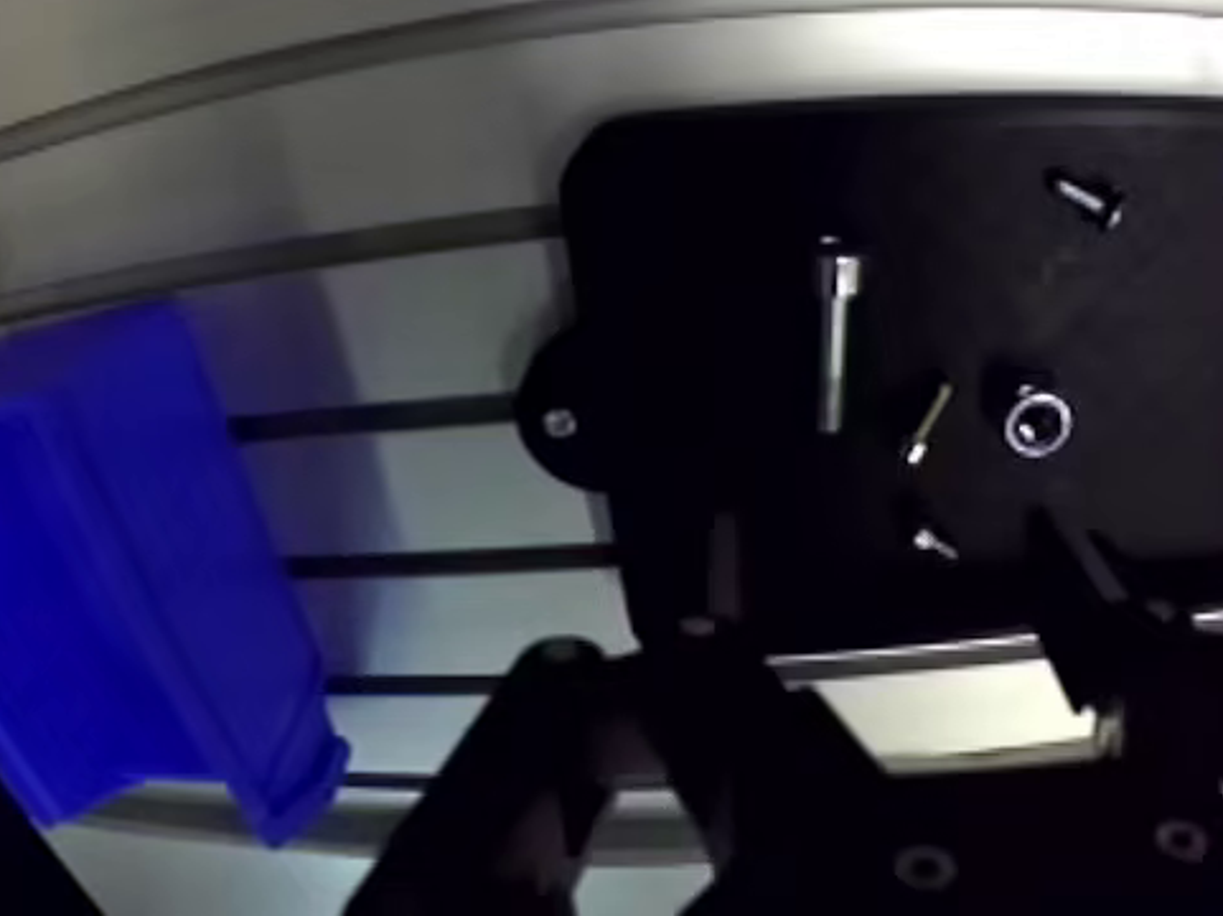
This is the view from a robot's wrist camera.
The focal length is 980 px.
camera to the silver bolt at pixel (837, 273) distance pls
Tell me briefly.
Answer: 22.7 cm, roughly.
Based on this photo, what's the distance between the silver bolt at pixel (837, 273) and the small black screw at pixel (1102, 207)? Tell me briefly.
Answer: Approximately 6.7 cm.
